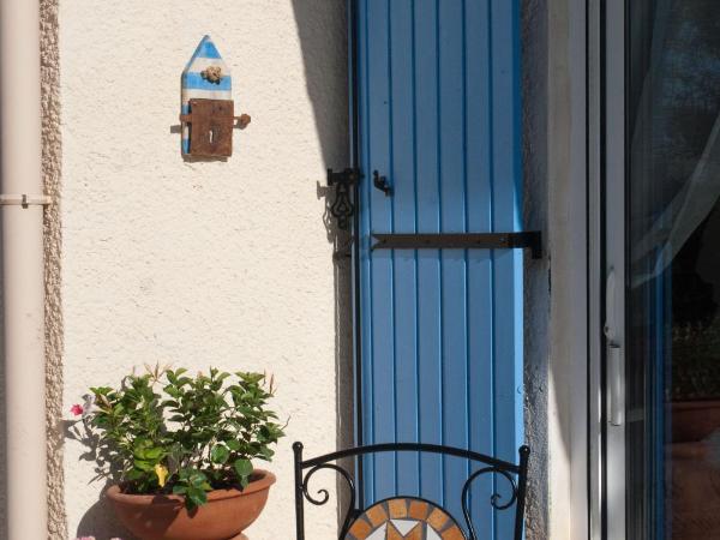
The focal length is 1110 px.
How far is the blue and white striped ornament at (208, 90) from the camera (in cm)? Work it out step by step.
Opposite edges: (207, 35), (183, 155)
True size ≈ 38.5 cm
Size in the image = √((207 - 183)² + (155 - 35)²) = 122 px
Distance = focal length × true size / size in the image = 1110 × 38.5 / 122 = 350.3 cm
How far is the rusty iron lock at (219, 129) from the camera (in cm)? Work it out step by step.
Opposite edges: (180, 120), (251, 120)
True size ≈ 22.5 cm
Size in the image = 251 - 180 = 71 px
Distance = focal length × true size / size in the image = 1110 × 22.5 / 71 = 351.8 cm
